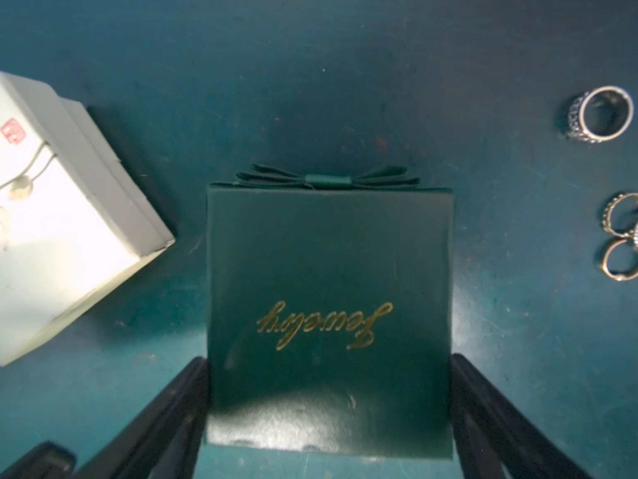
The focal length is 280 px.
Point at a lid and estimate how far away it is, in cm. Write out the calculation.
Pixel: (328, 283)
Edge pixels: (209, 314), (451, 315)
Apparent span = sqrt((451 - 209)^2 + (315 - 314)^2) = 242 px
True span: about 7.9 cm
Distance = focal length * true span / apparent span = 280 * 7.9 / 242 = 9.1 cm
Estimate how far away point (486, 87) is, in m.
0.132
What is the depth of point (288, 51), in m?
0.138
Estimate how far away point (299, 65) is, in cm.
13.8
